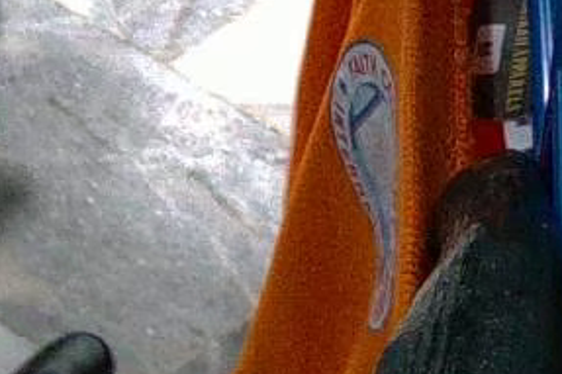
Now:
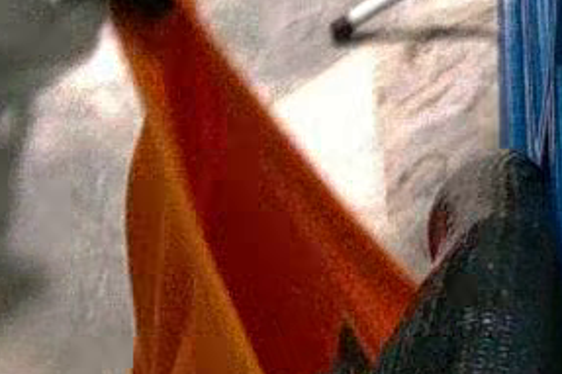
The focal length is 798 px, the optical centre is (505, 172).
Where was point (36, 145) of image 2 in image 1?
[4, 48]
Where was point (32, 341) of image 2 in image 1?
[23, 254]
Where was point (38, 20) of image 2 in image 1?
out of view
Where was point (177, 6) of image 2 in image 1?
moved
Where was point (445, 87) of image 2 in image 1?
out of view
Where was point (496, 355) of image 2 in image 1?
on the gripper
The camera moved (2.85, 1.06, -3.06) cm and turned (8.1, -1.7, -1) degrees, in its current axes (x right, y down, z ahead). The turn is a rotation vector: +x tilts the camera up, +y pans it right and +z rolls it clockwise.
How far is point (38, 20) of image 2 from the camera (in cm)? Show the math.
Same point in image 1: out of view, so can't triangulate
Depth ≈ 101.6 cm
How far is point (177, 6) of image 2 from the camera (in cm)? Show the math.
Same point in image 1: it moved, so can't triangulate
Depth ≈ 25.9 cm
